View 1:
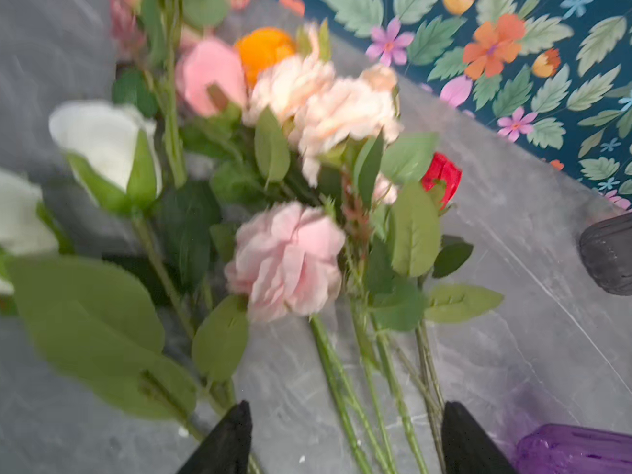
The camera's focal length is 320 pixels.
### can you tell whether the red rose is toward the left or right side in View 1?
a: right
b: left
a

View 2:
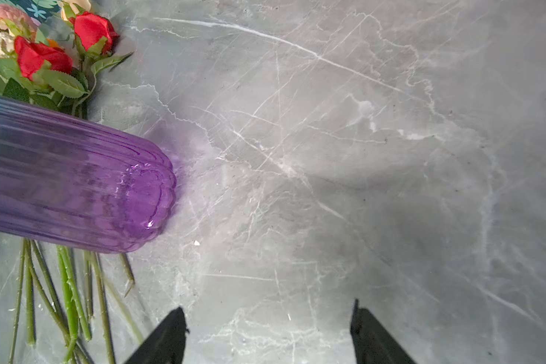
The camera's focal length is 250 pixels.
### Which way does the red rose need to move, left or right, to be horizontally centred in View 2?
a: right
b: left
a

